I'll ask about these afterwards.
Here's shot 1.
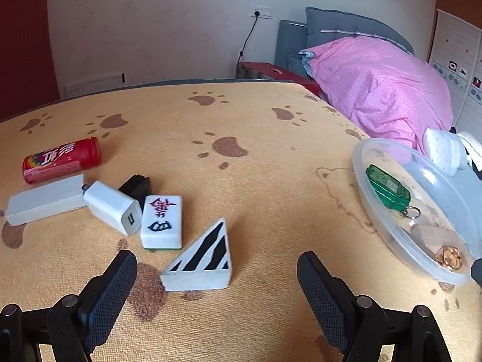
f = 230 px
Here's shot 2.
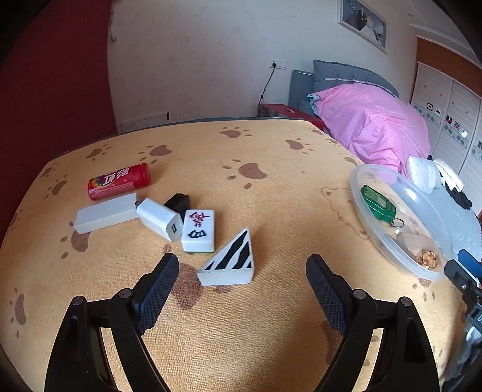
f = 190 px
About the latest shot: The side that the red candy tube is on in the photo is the left.
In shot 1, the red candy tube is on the left.
